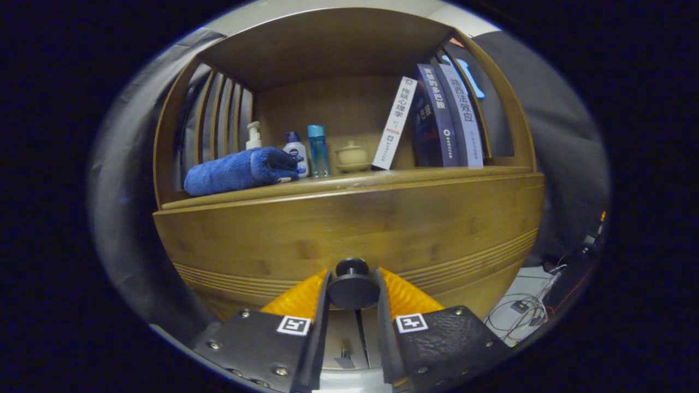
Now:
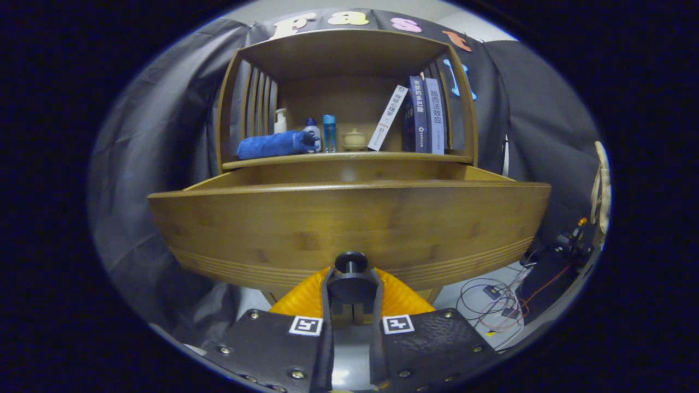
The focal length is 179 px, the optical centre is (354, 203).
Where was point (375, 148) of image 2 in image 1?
[384, 166]
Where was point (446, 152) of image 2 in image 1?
[486, 162]
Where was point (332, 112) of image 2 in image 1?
[319, 121]
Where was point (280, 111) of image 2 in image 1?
[252, 126]
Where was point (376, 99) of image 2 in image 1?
[377, 103]
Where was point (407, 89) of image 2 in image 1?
[417, 81]
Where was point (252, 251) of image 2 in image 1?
moved
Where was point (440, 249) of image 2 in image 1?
moved
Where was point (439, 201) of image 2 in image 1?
moved
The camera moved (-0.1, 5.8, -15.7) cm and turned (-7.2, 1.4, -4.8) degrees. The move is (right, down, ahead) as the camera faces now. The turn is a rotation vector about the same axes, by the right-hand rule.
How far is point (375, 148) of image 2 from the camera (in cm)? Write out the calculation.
In image 1: (384, 166)
Lens distortion: too large to triangulate
Estimated depth ≈ 47.1 cm
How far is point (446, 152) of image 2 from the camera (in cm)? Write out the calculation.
In image 1: (486, 162)
Lens distortion: too large to triangulate
Estimated depth ≈ 39.8 cm
